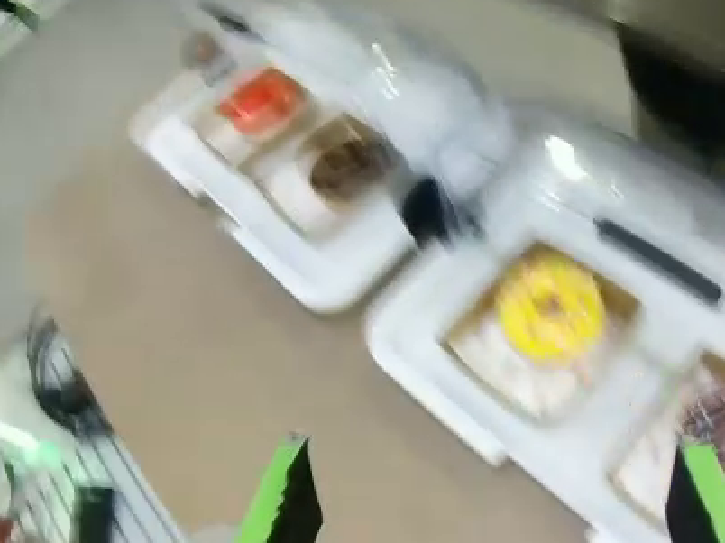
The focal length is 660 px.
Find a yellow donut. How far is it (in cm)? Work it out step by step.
Location: (552, 311)
Edge pixels: (501, 326), (599, 293)
Size in the image = √((599 - 501)² + (326 - 293)²) = 103 px
Actual size ≈ 9.2 cm
Distance from the camera = focal length · actual size / size in the image = 660 · 9.2 / 103 = 59.0 cm
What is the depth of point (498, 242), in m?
0.638
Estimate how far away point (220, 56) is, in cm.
86.4
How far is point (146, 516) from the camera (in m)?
0.729
